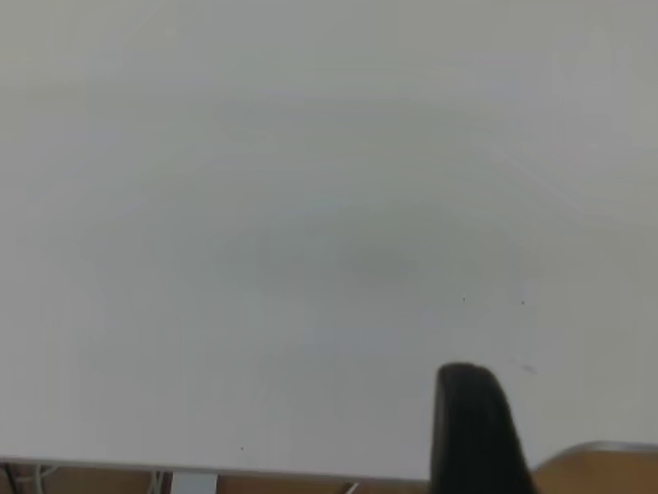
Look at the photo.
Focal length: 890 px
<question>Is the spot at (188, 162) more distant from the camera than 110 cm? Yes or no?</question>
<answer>no</answer>
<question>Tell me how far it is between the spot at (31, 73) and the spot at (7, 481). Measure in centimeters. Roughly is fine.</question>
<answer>92 cm</answer>
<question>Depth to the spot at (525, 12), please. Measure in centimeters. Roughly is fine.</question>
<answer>53 cm</answer>
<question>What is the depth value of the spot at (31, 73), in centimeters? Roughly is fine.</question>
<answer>51 cm</answer>
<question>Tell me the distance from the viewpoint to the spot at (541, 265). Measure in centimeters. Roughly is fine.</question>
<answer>46 cm</answer>
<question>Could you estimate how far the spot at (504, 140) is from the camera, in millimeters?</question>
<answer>491 mm</answer>
